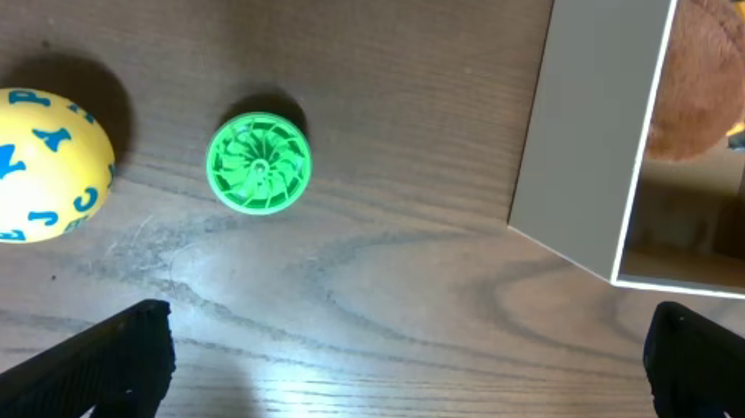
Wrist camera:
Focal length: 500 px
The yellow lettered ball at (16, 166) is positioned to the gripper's left.
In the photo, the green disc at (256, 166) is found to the left of the gripper.
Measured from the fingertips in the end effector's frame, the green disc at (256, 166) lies 72 mm left, 42 mm down and 148 mm forward.
